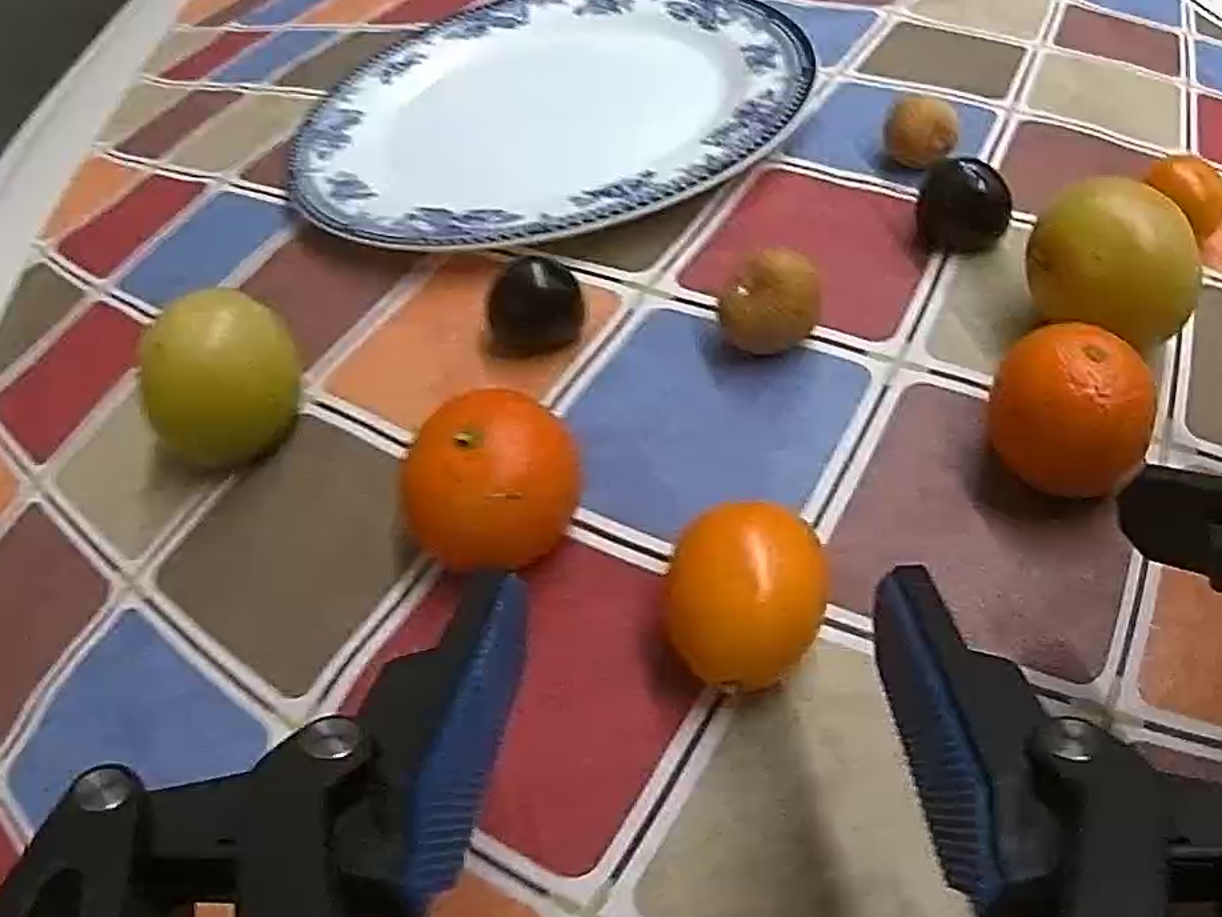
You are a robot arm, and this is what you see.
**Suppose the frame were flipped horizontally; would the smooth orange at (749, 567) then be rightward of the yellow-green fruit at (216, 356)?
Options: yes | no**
no

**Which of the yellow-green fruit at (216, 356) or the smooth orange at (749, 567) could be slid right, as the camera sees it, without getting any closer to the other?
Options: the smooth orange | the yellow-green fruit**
the smooth orange

